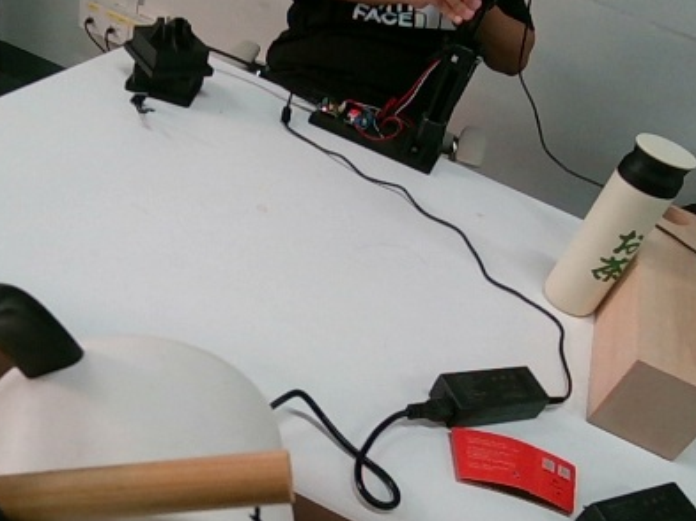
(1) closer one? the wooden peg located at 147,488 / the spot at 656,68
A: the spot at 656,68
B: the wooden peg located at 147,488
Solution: B
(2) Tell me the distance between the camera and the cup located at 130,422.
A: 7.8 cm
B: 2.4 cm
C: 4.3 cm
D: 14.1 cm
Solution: D
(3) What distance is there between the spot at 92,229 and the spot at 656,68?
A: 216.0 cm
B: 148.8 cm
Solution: B
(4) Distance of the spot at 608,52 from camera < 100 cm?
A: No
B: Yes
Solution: A
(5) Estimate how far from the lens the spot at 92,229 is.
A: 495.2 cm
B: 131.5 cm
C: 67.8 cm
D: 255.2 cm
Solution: C
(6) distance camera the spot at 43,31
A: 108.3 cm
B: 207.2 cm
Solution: B
